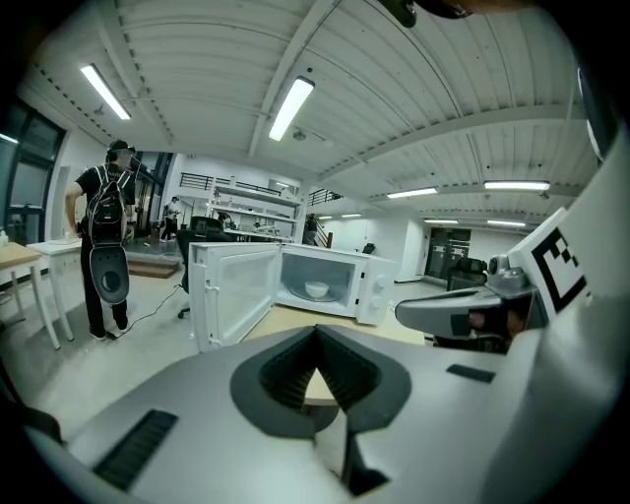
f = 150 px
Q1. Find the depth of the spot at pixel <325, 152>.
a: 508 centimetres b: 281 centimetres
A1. b

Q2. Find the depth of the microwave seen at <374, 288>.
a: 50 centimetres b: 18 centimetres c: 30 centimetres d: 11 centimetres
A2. a

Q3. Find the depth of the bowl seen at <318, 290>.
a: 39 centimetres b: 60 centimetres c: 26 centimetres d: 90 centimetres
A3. b

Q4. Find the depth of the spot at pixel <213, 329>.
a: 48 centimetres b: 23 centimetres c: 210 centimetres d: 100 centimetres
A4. b

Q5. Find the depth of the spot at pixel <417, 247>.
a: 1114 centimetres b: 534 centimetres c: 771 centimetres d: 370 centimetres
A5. b

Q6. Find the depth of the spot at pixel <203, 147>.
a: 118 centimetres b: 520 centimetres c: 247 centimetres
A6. c

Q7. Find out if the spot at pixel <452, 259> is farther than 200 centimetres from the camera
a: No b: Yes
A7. b

